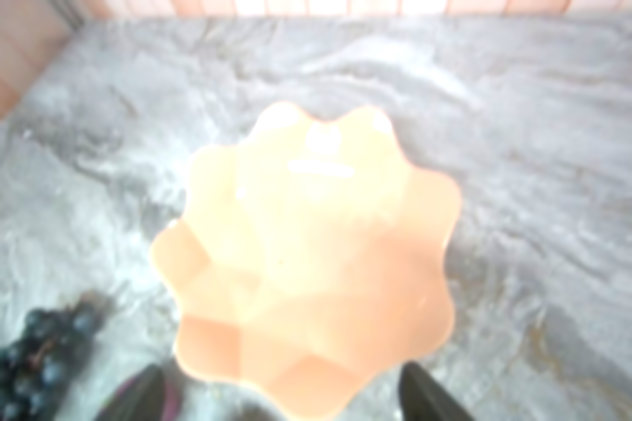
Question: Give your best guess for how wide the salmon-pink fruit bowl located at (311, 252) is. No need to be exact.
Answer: Around 24 cm.

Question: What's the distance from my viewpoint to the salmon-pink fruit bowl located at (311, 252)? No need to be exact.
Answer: Around 29 cm.

